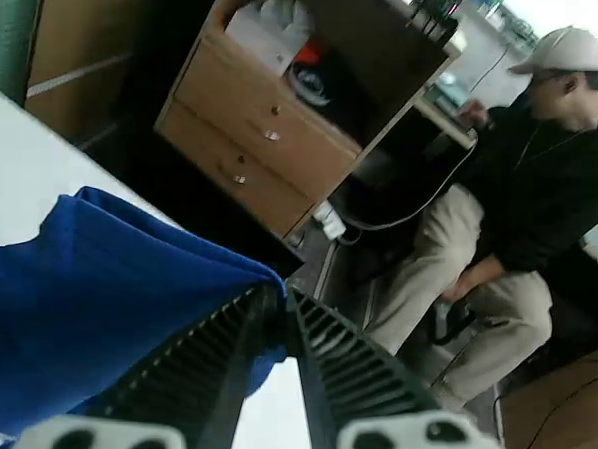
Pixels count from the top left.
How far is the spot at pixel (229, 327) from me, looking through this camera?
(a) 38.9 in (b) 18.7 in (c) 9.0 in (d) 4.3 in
(d) 4.3 in
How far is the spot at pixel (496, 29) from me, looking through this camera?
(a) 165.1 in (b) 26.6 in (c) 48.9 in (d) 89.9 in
(d) 89.9 in
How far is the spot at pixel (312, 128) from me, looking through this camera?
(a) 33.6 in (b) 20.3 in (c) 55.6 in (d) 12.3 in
(c) 55.6 in
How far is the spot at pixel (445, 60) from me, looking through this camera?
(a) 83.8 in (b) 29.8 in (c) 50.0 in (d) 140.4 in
(c) 50.0 in
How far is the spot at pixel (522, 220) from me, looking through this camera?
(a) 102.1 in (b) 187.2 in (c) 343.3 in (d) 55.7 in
(d) 55.7 in
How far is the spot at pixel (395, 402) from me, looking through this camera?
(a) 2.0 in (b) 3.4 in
(b) 3.4 in
